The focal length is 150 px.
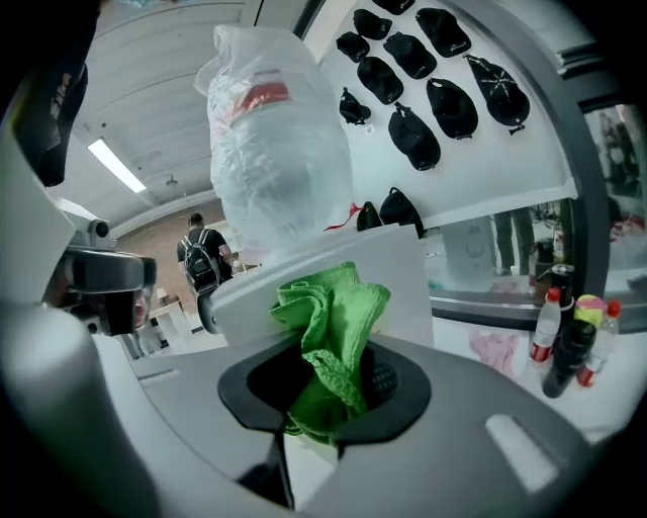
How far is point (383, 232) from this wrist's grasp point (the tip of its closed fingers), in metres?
0.13

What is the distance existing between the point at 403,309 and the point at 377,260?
0.09 m

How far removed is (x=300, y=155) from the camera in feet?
0.58

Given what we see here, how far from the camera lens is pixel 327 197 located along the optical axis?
0.21m

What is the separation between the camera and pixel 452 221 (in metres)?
0.46

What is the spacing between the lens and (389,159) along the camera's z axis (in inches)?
22.97

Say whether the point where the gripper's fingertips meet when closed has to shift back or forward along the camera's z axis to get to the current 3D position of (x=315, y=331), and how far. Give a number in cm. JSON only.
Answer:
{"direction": "back", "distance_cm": 2.4}

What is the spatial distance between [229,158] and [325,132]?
0.14 m

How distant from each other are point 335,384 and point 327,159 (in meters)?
0.24

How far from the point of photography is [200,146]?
1.61 m

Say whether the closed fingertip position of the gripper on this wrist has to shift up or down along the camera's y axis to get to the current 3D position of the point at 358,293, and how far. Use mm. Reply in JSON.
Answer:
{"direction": "up", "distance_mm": 29}

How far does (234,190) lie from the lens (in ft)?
0.59

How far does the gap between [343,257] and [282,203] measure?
0.349 feet

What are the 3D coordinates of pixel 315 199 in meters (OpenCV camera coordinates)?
(-0.014, -0.073, 0.200)

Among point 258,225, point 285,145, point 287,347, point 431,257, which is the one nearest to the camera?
point 287,347

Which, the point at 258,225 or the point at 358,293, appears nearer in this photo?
the point at 358,293

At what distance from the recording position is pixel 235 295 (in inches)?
3.98

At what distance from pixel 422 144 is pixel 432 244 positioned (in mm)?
423

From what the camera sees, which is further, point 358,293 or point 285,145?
point 285,145

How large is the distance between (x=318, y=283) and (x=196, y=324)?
336.3 cm

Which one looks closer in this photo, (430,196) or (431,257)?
(430,196)

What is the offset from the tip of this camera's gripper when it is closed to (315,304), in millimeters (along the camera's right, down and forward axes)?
(0, -20, -9)

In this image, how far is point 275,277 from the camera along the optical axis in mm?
120

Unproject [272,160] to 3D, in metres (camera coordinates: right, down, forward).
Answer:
(-0.067, -0.116, 0.168)

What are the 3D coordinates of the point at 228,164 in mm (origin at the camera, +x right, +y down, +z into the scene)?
(-136, -125, 175)

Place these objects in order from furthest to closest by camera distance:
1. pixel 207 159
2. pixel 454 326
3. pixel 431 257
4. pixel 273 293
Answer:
pixel 207 159 → pixel 431 257 → pixel 454 326 → pixel 273 293

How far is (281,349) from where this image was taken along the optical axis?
6.9 cm
